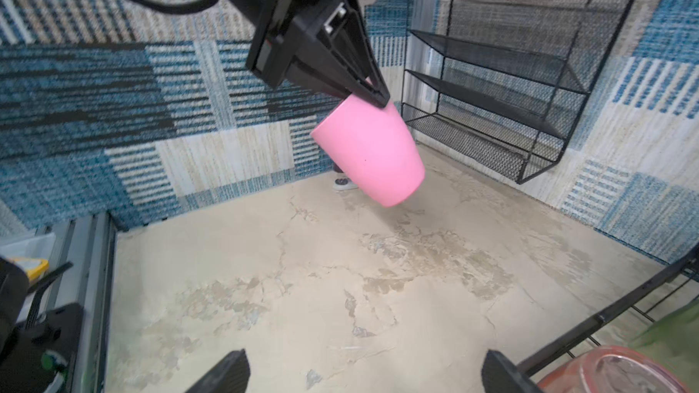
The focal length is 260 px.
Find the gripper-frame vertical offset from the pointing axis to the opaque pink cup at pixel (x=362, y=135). Shift 5.2 centimetres up.
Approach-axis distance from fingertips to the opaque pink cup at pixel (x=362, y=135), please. Still 15.8 centimetres.
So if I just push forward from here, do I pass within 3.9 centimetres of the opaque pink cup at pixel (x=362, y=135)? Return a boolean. False
